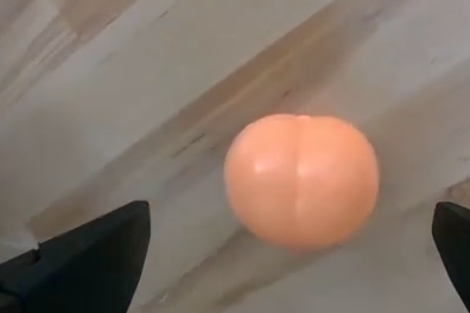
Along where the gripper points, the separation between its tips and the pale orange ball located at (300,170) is 1.5 centimeters.
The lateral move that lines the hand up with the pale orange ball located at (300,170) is 0.3 centimeters right.
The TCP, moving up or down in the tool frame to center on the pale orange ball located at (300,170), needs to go 0.8 centimeters up.
